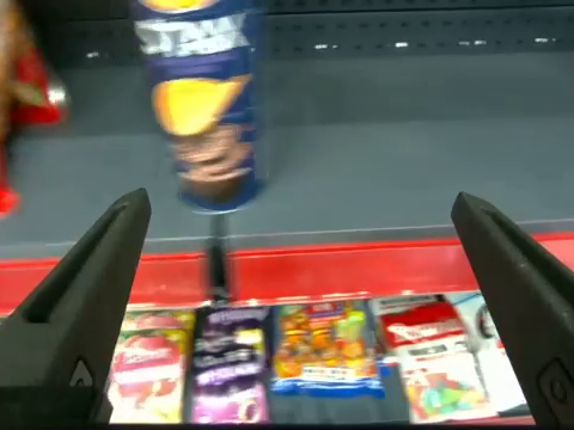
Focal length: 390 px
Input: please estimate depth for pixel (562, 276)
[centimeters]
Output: 9.2
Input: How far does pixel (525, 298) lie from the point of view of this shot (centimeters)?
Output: 9.4
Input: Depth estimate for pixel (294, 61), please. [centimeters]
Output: 47.0
